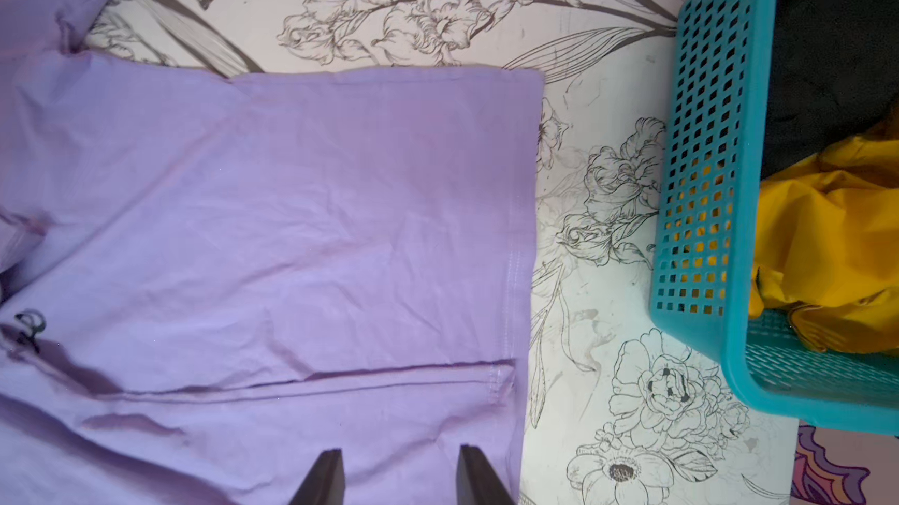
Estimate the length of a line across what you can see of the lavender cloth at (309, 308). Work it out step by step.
Actual size ≈ 40.9 cm
Edge pixels: (9, 297), (529, 317)
Apparent size = √((529 - 9)² + (317 - 297)²) = 520 px
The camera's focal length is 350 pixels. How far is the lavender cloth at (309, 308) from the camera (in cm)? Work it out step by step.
Distance from the camera = focal length × actual size / apparent size = 350 × 40.9 / 520 = 27.5 cm
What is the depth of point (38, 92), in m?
0.27
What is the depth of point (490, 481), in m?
0.08
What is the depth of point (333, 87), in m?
0.29
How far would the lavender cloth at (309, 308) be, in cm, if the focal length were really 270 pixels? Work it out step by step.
Distance from the camera = focal length × actual size / apparent size = 270 × 40.9 / 520 = 21.2 cm
